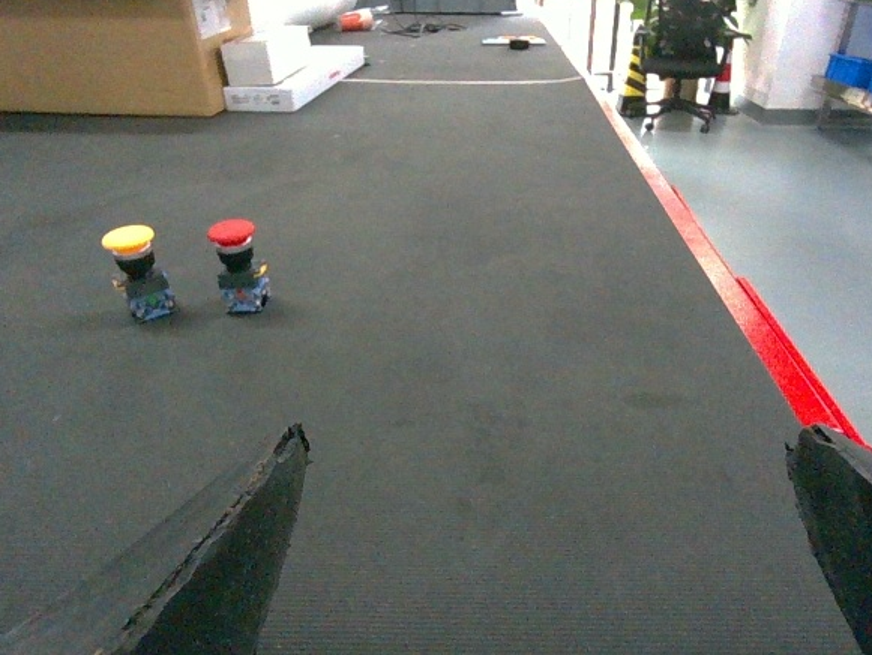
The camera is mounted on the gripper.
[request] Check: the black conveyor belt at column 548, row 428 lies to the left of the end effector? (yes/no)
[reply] No
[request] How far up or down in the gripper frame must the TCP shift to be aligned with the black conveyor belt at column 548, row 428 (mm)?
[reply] 212 mm down
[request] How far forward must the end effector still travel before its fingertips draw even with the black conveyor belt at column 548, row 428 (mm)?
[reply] Approximately 243 mm
